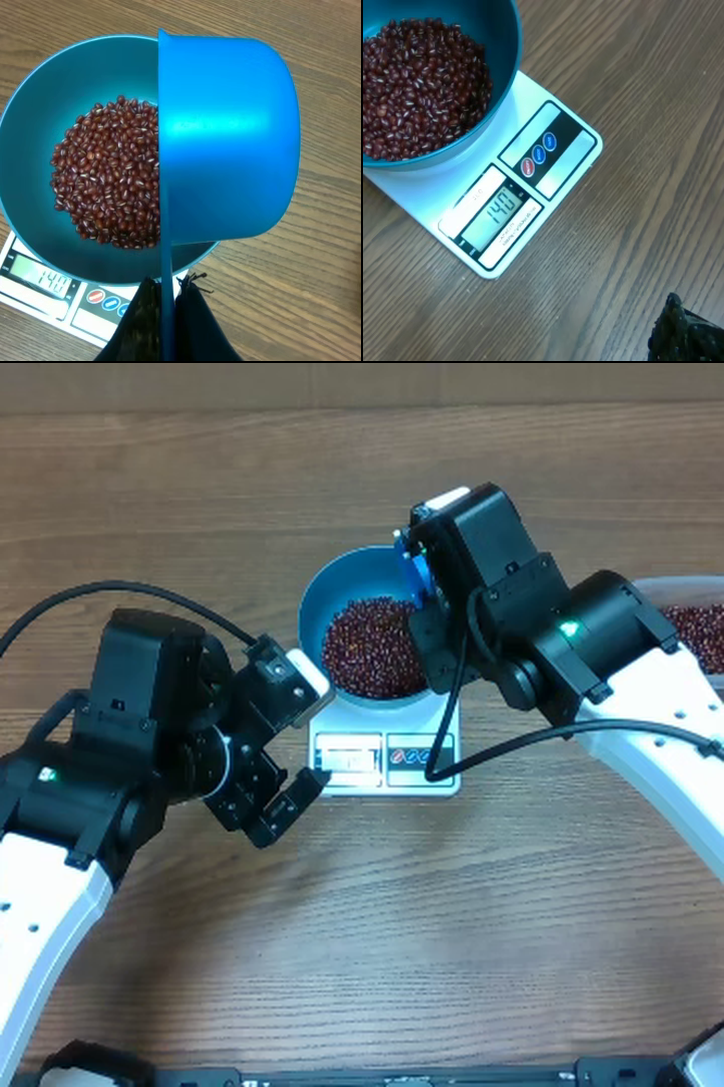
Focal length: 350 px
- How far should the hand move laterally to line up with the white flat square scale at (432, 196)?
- Looks like 0.047 meters left.
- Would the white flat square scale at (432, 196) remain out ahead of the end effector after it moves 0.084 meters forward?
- Yes.
